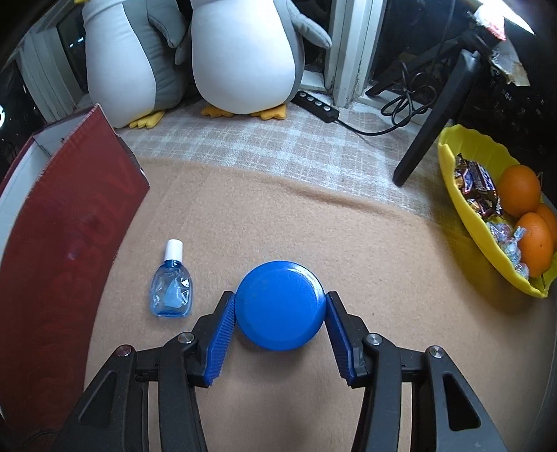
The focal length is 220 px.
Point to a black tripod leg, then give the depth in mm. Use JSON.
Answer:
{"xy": [430, 125], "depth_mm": 144}

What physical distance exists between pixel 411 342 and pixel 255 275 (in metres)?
0.12

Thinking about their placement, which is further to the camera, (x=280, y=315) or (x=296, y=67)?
(x=296, y=67)

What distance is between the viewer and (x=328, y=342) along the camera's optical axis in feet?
0.41

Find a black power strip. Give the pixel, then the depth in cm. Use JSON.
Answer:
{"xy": [319, 106], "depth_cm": 23.6}

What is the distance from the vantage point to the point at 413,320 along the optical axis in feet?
0.43

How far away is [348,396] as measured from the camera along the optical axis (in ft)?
0.35

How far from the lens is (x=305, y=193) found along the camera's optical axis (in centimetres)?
18.1

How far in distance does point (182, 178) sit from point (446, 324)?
0.27m

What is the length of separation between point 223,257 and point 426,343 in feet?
0.56

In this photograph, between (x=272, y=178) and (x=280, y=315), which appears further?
(x=272, y=178)

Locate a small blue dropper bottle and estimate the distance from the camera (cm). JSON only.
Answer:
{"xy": [170, 288], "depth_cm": 13.0}

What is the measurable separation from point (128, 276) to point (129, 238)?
0.04 metres

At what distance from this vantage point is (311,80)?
261 mm

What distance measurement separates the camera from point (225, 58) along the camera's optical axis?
16.0cm

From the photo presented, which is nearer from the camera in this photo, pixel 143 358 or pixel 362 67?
pixel 143 358

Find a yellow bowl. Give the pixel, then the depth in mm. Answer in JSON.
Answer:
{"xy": [455, 199], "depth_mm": 140}

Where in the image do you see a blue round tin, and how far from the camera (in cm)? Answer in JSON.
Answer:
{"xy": [280, 313], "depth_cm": 10.9}

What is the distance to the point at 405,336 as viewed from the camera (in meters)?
0.12

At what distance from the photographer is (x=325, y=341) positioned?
12.7 centimetres

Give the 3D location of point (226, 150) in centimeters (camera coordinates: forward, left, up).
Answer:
(20.9, 5.2, 7.7)

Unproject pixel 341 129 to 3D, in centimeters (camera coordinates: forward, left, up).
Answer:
(22.8, -7.3, 11.3)
